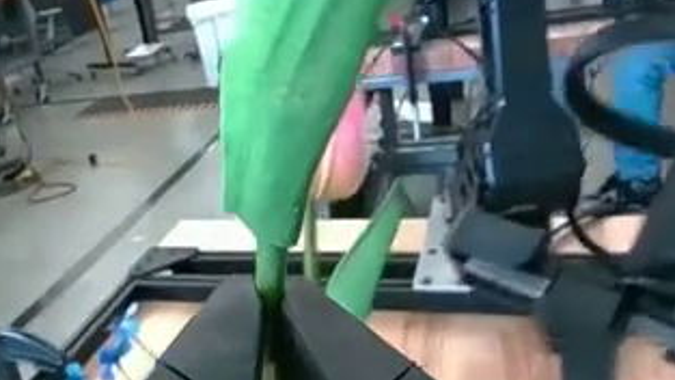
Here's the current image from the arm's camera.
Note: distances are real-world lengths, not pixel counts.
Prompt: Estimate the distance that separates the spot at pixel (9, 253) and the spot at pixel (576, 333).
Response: roughly 316.0 centimeters

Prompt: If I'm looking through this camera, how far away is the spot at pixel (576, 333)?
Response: roughly 26.5 centimeters

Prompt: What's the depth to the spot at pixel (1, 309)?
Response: roughly 253.7 centimeters

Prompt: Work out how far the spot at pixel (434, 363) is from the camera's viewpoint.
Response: roughly 57.0 centimeters

